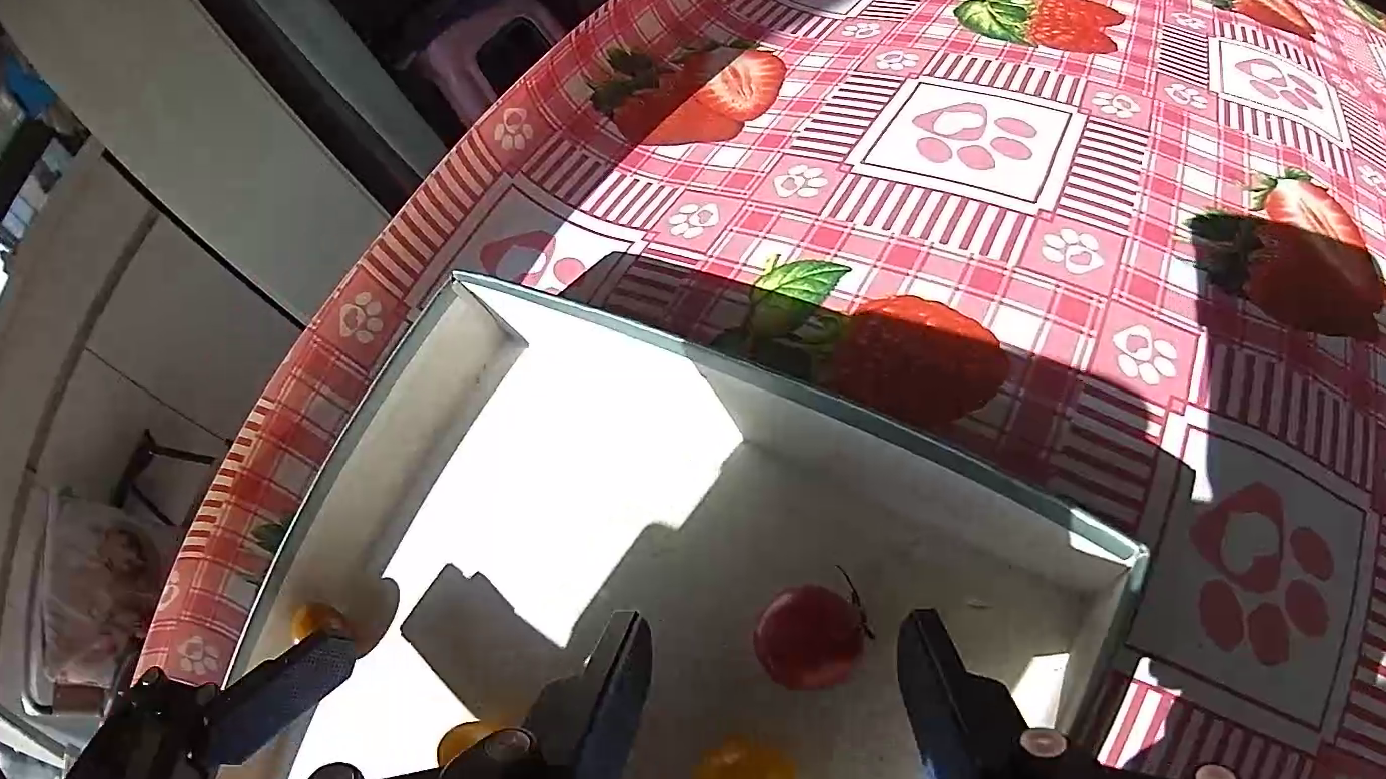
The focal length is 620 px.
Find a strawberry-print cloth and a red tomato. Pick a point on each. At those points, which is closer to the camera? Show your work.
Strawberry-print cloth: at (1124, 396), depth ~ 14.1 cm
Red tomato: at (812, 635), depth ~ 11.9 cm
Comparison: 11.9 < 14.1
Closer: red tomato
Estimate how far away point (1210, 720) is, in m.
0.105
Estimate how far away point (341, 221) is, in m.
0.877
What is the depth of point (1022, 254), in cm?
16.5
